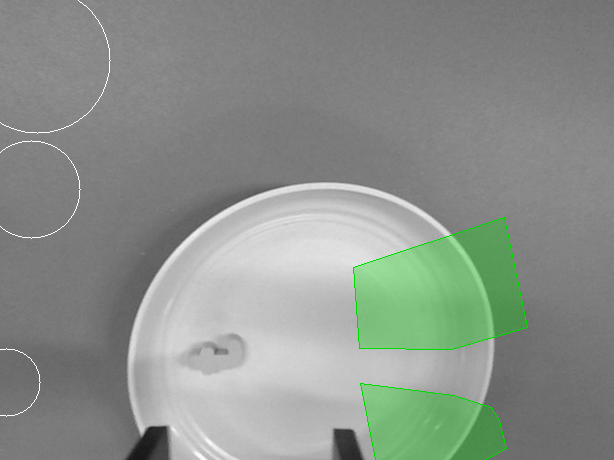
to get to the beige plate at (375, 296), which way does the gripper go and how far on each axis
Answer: Estimate: 2.5 in to the right, 1.7 in up and 3.9 in forward.
